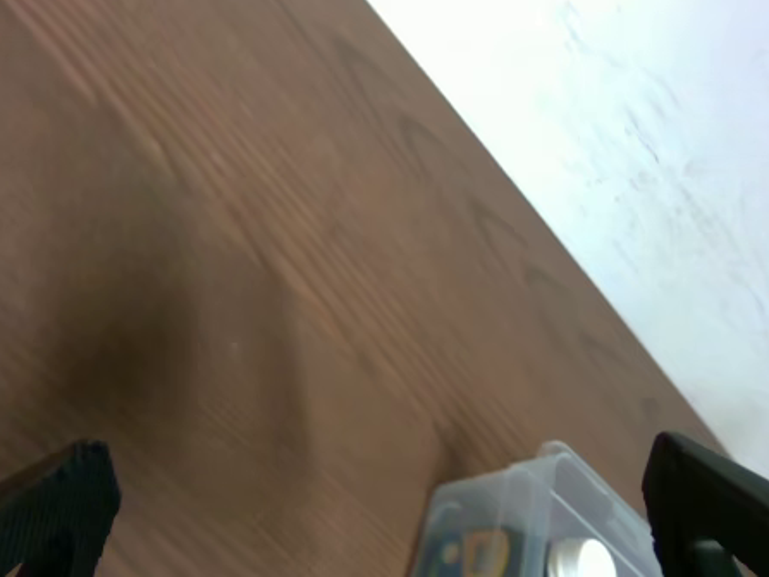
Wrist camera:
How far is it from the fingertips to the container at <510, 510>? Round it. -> The gap is 25 cm.
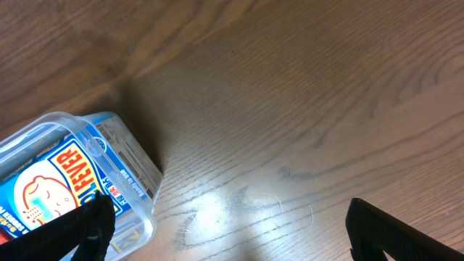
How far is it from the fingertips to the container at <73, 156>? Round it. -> The gap is 20 cm.
